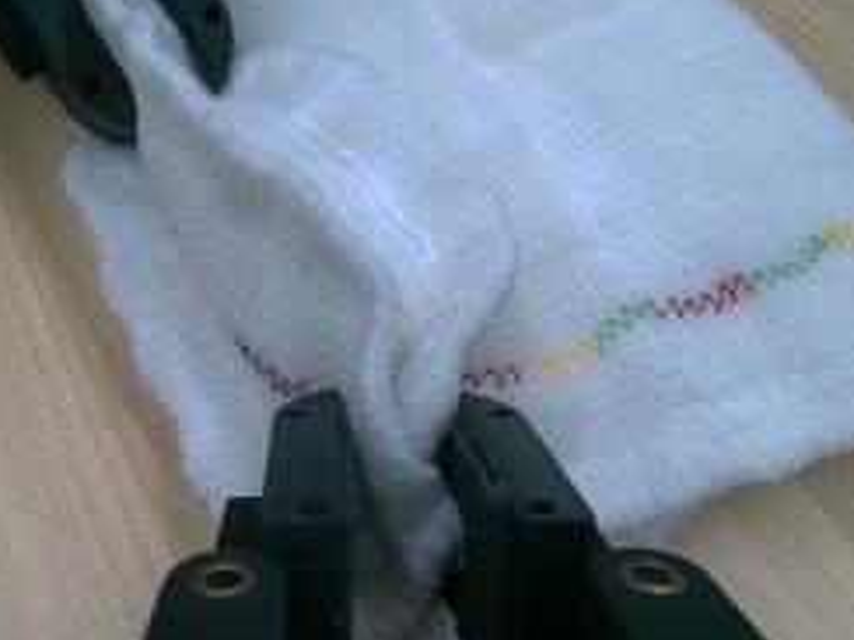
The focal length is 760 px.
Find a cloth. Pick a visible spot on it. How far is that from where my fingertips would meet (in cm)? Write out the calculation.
Where the fingertips would meet: at (391, 446), depth ≈ 11.2 cm
Cloth: at (344, 250), depth ≈ 9.1 cm
Ahead = object depth − fingertip depth = 9.1 − 11.2 = -2.1 cm
Right of the fingertips ≈ -0.7 cm
Down from the fingertips ≈ -2.5 cm
Distance = √(ahead² + right² + down²) = √((-2.1)² + (-0.7)² + (-2.5)²) = 3.3 cm
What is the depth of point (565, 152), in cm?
11.8
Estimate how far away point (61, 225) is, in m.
0.145
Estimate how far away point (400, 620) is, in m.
0.091
